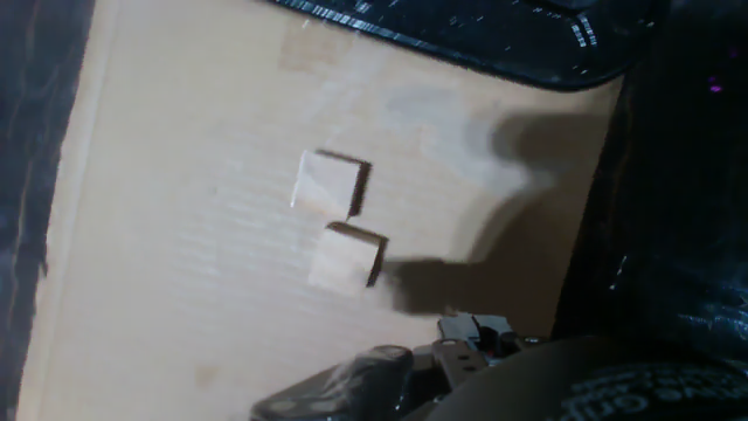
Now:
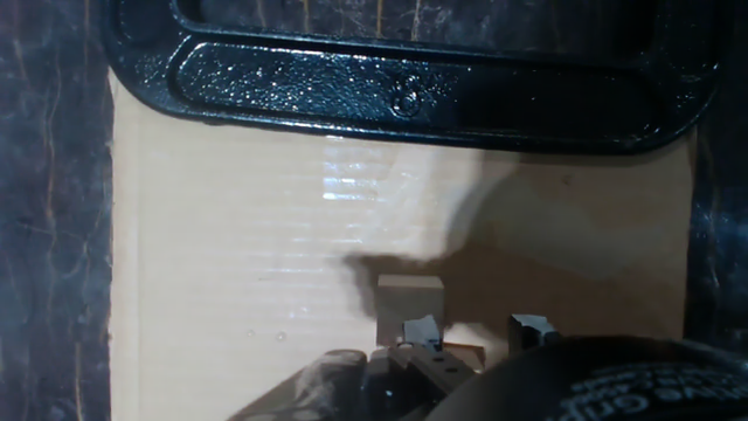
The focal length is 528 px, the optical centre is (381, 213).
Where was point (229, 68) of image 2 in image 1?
out of view
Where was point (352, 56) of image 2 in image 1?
out of view
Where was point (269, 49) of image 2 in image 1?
out of view
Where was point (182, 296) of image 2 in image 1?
[135, 206]
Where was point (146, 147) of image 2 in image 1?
[114, 64]
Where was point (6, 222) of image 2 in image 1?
out of view
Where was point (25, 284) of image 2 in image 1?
out of view
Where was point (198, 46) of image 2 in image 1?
out of view
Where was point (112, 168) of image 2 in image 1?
[82, 81]
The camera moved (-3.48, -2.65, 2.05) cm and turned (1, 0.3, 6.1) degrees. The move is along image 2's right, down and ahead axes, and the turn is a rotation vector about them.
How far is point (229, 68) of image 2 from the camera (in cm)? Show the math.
Match in image 1: out of view, so can't triangulate
Estimated depth ≈ 25.4 cm
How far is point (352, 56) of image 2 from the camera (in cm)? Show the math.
Match in image 1: out of view, so can't triangulate
Estimated depth ≈ 25.4 cm
